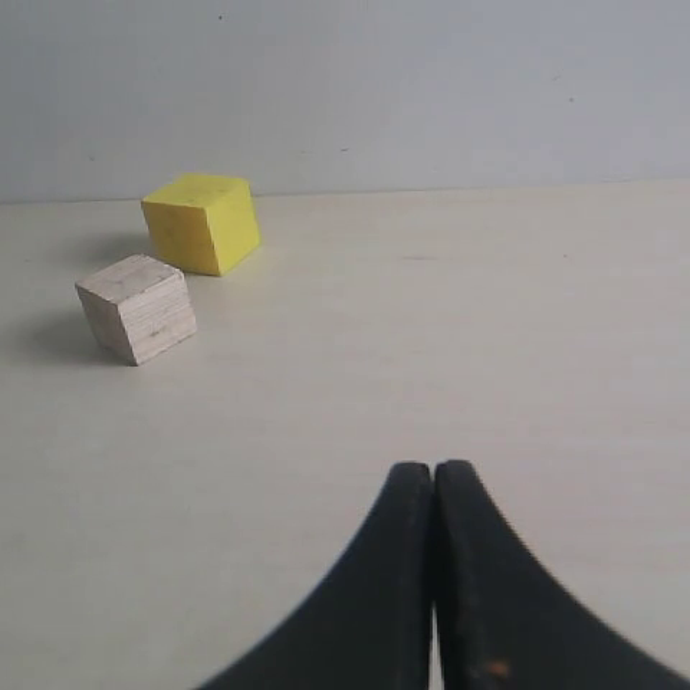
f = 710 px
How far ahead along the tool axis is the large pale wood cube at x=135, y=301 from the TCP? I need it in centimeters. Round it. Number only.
33
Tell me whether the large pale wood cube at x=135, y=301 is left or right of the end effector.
left
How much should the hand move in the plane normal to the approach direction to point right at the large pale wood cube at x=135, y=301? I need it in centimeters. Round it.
left by 18 / down by 8
